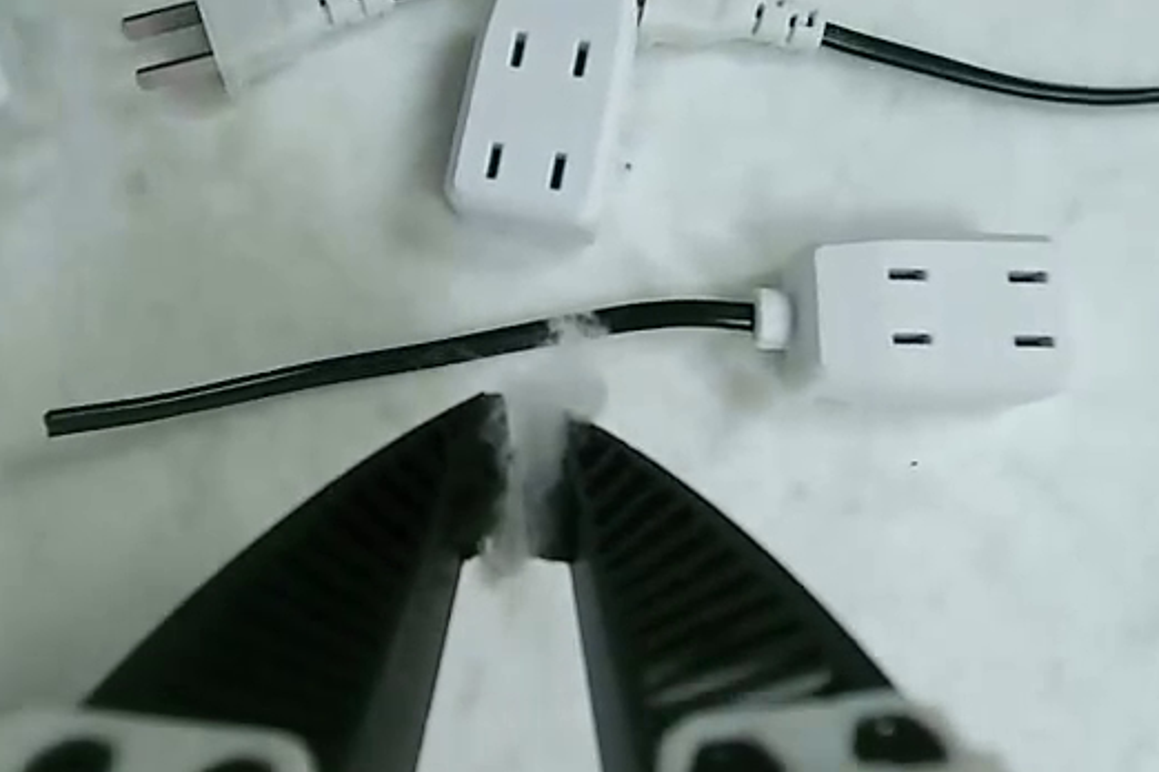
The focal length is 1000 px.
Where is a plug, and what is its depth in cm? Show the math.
Location: (547, 85)
Edge pixels: (471, 71), (623, 104)
Apparent span = √((623 − 471)² + (104 − 71)²) = 156 px
True span ≈ 2.9 cm
Distance = focal length × true span / apparent span = 1000 × 2.9 / 156 = 18.6 cm
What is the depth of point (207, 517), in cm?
18.3
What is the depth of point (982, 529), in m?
0.189
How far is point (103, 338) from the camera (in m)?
0.191
